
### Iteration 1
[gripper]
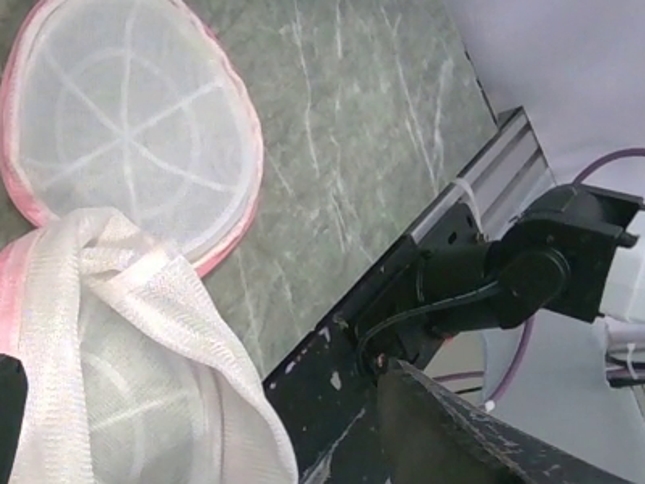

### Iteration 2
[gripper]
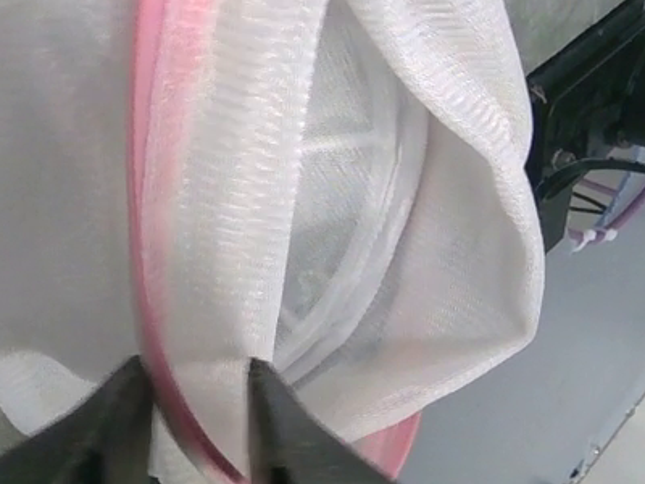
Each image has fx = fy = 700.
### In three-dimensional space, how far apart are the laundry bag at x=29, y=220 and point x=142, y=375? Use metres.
0.039 metres.

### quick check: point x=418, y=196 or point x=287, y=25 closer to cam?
Point x=287, y=25.

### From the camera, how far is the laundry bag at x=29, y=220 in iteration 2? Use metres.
0.134 metres.

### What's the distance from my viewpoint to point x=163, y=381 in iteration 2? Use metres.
0.130 metres.

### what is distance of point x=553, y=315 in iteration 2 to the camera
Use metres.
0.507 metres.

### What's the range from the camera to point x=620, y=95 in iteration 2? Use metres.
0.410 metres.

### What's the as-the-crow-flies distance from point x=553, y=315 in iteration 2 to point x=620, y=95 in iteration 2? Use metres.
0.163 metres.

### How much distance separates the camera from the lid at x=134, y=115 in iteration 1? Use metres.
0.372 metres.

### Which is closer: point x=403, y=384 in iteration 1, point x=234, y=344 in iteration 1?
Point x=403, y=384 in iteration 1.

